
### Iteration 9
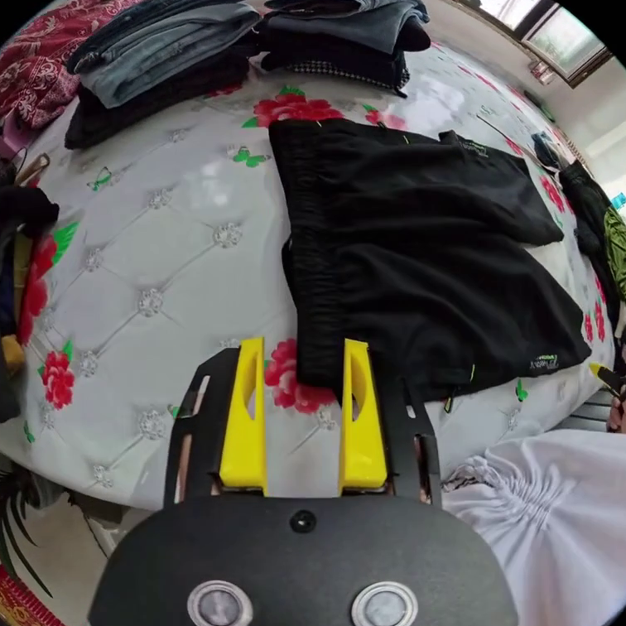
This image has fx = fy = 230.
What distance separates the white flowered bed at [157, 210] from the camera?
37.7 cm
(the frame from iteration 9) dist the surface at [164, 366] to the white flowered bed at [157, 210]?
30.5 cm

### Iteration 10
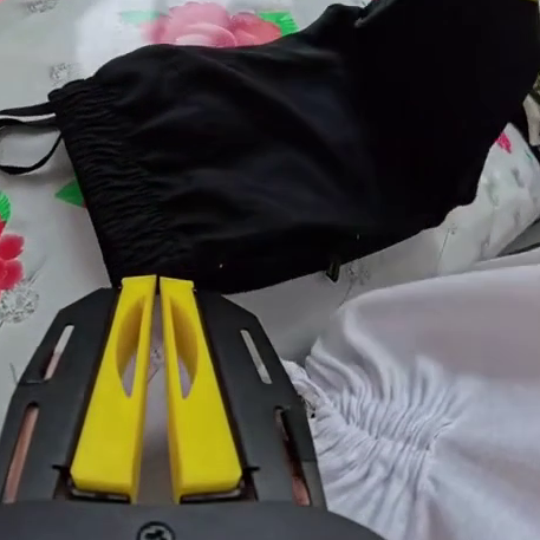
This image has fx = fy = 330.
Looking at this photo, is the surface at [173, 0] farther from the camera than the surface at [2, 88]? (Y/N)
Y
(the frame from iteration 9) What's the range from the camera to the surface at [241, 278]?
37.1 cm
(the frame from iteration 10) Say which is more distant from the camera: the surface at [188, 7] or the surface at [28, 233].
the surface at [188, 7]
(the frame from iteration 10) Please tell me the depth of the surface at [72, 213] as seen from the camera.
34.0 cm
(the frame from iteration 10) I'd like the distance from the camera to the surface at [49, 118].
34.9 cm
